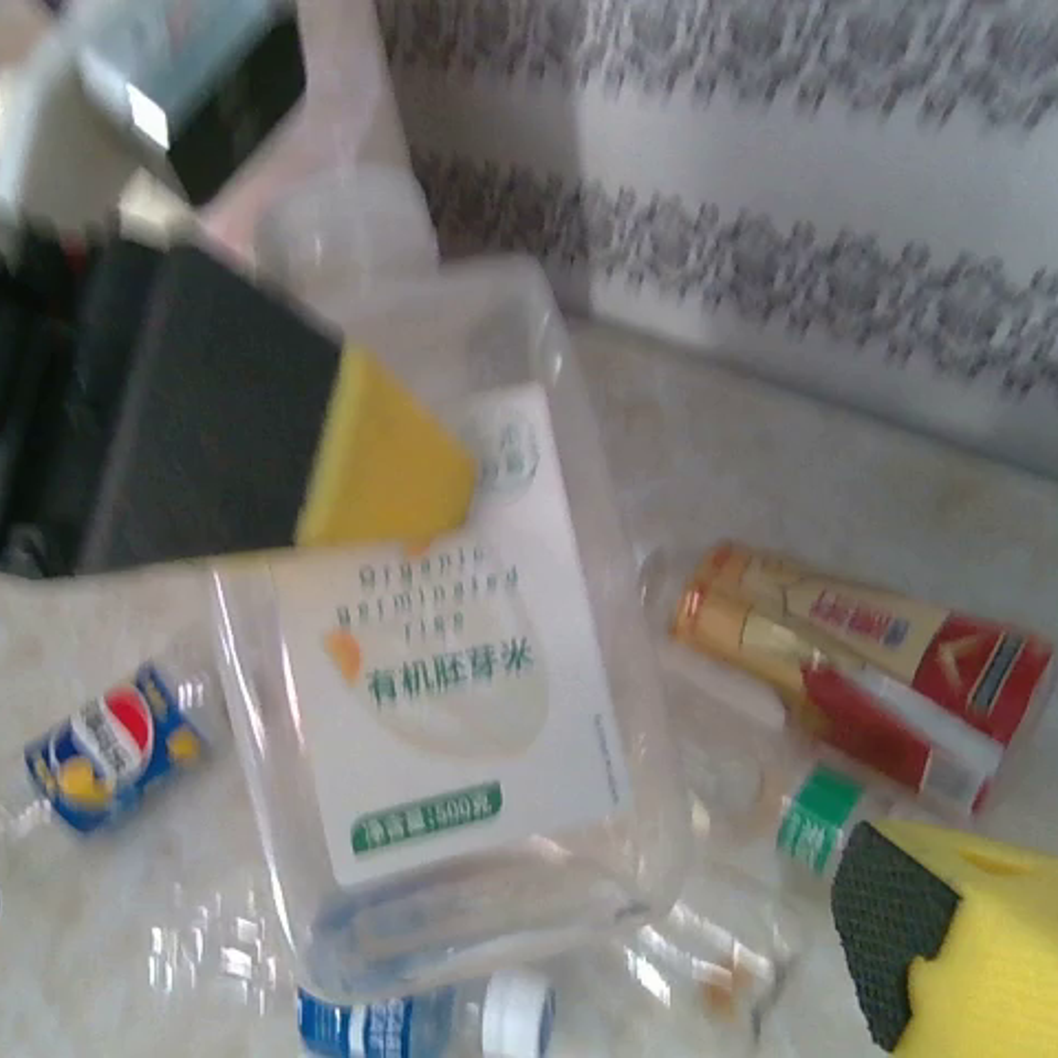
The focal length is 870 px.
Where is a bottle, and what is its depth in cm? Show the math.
Position in the image: (497, 1015)
Edge pixels: (298, 1013), (552, 1013)
Size in pixels = 552 - 298 = 254 px
True size ~ 9.3 cm
Depth = focal length * true size / size in pixels = 870 * 9.3 / 254 = 31.9 cm
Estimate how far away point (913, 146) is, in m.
0.40
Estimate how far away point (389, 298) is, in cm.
18.3
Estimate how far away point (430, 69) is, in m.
0.60
